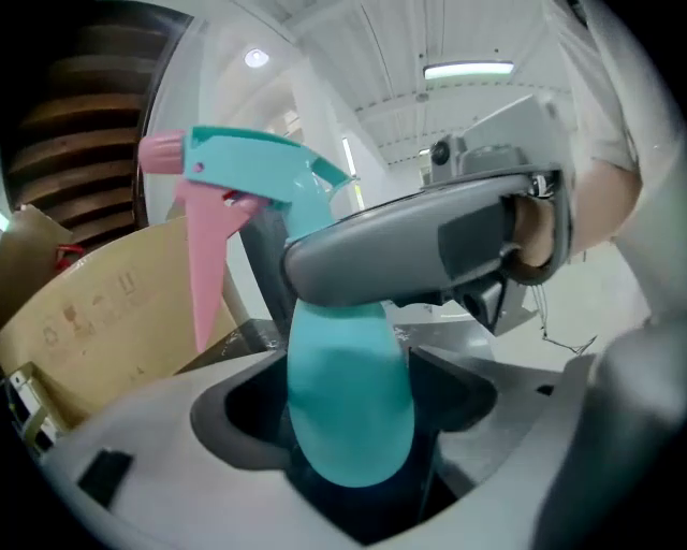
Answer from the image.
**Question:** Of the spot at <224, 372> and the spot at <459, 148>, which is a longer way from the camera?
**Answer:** The spot at <459, 148> is the more distant one.

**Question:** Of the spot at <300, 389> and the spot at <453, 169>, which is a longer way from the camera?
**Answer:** The spot at <453, 169> is the more distant one.

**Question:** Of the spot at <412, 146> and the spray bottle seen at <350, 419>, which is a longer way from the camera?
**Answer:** The spot at <412, 146> is the more distant one.

